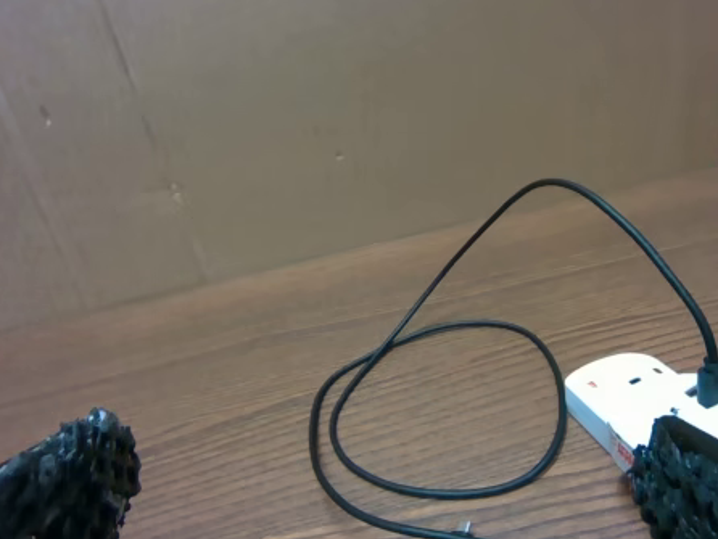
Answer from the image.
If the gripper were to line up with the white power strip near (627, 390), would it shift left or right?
right
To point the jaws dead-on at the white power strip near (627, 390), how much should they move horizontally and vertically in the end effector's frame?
13.8 cm right; 13.5 cm down
